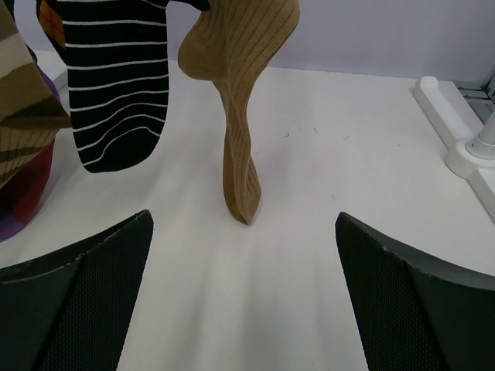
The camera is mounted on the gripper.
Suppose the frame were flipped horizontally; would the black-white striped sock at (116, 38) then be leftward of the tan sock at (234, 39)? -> no
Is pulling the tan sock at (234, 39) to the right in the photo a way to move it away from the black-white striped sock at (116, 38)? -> yes
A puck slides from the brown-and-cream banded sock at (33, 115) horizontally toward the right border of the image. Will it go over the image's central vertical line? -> yes
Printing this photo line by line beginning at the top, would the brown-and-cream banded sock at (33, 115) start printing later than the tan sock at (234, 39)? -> yes
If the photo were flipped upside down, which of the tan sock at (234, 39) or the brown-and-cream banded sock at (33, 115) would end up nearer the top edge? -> the brown-and-cream banded sock
